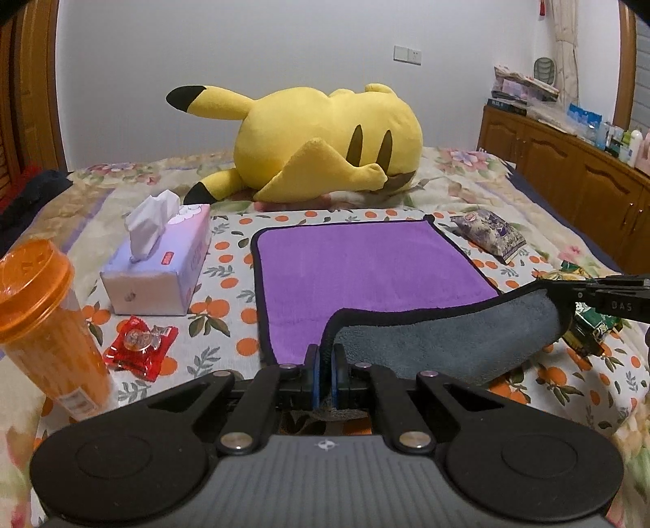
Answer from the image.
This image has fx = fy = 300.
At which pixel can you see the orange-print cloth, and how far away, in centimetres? (x=228, y=276), 33.8 centimetres
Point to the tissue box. (x=163, y=268)
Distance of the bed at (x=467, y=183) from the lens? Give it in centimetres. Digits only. 76.3
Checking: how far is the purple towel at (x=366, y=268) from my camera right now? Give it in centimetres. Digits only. 36.4
